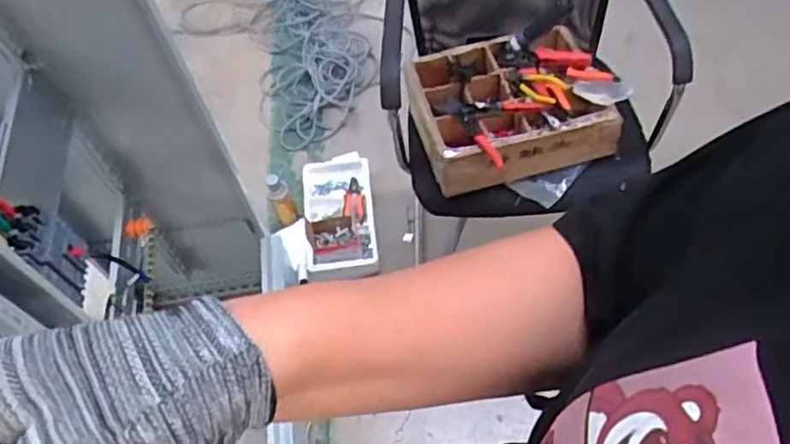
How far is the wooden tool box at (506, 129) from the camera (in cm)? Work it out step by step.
Opposite edges: (427, 157), (616, 106)
Physical size ≈ 38.0 cm
Size in pixels = √((616 − 427)² + (157 − 106)²) = 196 px
Focal length ≈ 650 px
Distance = focal length × physical size ÷ size in pixels = 650 × 38.0 ÷ 196 = 126.0 cm
